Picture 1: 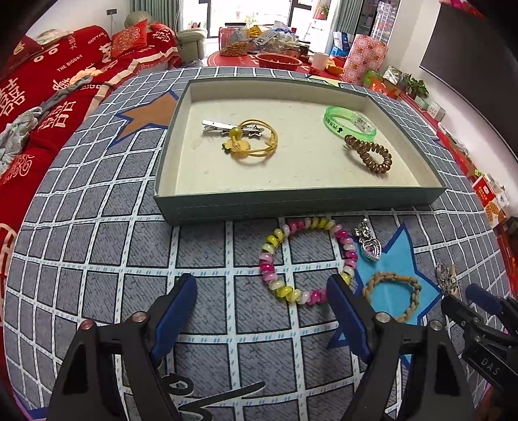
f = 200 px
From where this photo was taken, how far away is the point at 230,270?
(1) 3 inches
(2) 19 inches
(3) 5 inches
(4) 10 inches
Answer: (3) 5 inches
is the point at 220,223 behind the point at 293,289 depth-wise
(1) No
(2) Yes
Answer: (2) Yes
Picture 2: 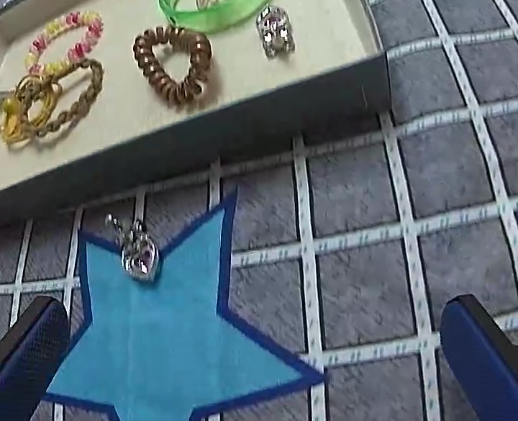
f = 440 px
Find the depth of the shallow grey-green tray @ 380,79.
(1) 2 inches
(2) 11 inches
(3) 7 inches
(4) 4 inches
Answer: (3) 7 inches
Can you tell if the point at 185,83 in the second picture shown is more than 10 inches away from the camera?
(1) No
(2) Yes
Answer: (1) No
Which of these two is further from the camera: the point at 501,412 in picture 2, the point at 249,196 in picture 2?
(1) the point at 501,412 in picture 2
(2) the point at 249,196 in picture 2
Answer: (2) the point at 249,196 in picture 2
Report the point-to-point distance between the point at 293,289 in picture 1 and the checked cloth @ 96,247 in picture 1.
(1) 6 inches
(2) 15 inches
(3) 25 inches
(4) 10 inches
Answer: (1) 6 inches
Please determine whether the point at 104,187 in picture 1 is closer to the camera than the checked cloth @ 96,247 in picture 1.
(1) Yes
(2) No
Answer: (2) No
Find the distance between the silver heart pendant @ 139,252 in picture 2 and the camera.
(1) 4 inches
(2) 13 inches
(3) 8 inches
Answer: (3) 8 inches
